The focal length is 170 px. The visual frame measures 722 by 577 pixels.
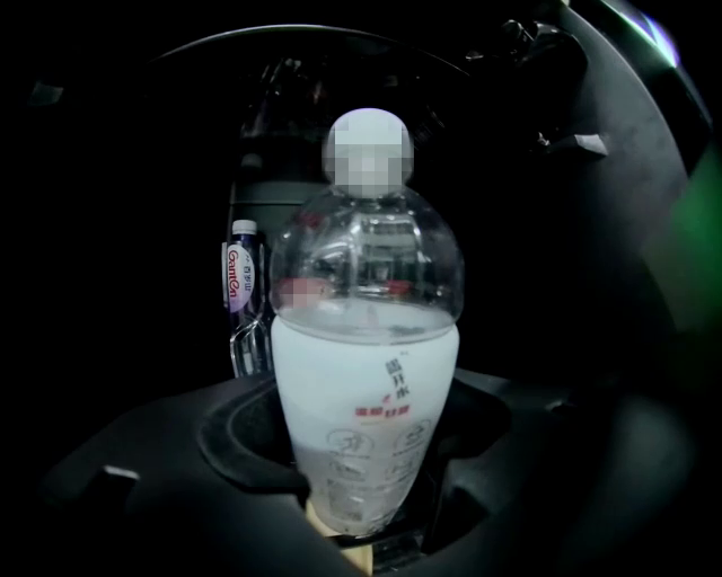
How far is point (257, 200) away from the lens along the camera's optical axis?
21.7cm

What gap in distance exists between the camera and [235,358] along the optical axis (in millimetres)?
194

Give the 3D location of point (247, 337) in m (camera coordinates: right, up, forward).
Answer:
(-0.151, -0.067, 0.197)

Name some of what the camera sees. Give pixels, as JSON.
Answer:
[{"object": "bottle", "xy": [367, 371]}]

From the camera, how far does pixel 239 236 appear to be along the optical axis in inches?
7.04

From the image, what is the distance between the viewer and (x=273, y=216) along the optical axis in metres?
0.229

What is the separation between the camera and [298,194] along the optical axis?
23.6cm

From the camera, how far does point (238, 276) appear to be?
0.573ft

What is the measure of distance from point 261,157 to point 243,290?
21.7 centimetres

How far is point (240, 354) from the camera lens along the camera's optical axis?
0.646ft

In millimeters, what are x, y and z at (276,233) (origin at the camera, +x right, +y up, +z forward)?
(-126, 80, 233)

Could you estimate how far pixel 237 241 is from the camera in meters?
0.173
